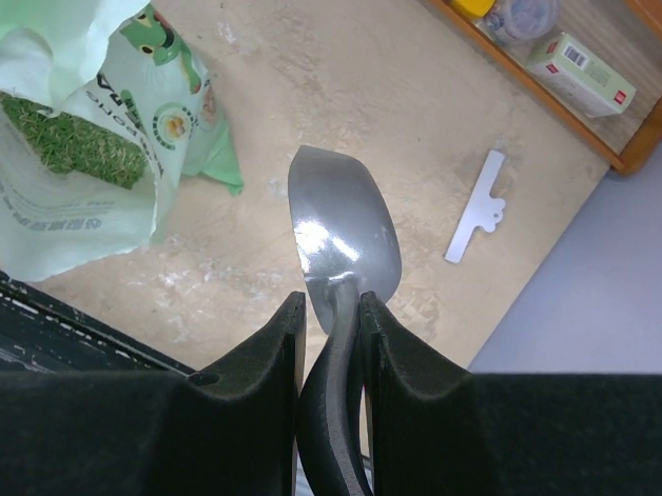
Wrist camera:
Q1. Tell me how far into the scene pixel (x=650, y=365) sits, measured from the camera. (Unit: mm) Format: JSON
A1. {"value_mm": 402}

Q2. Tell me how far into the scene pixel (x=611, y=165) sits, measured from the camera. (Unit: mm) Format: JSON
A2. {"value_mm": 557}

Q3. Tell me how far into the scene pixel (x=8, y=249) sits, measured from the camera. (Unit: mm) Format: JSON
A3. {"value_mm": 264}

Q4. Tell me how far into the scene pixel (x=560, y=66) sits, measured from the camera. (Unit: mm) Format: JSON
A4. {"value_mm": 458}

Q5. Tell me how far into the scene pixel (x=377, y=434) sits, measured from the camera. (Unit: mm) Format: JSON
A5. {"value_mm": 93}

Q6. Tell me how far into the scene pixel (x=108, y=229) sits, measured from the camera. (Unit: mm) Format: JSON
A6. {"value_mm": 304}

